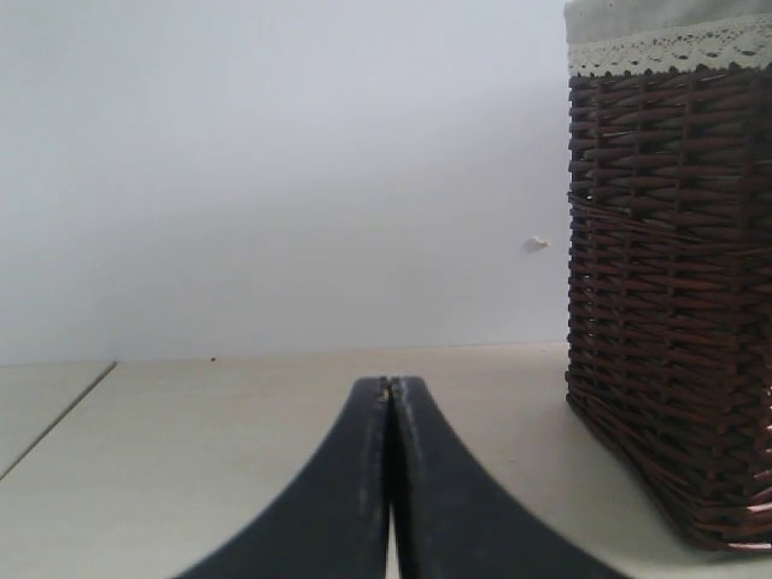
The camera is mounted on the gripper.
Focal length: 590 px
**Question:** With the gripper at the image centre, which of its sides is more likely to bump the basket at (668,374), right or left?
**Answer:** right

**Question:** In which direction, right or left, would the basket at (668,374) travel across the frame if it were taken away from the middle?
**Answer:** right

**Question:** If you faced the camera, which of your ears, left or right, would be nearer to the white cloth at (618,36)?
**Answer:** left

